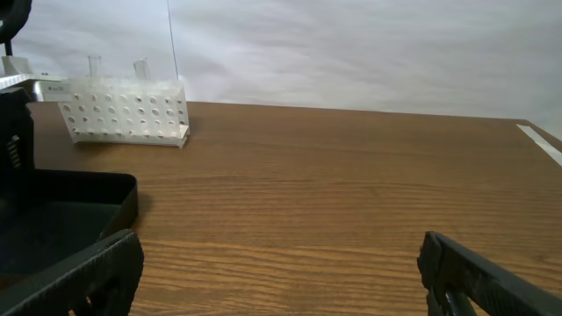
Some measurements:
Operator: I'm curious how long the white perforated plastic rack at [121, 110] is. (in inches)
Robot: 7.3
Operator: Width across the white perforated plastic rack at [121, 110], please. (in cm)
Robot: 9.9
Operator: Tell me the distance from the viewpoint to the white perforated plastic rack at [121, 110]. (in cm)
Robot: 43.4
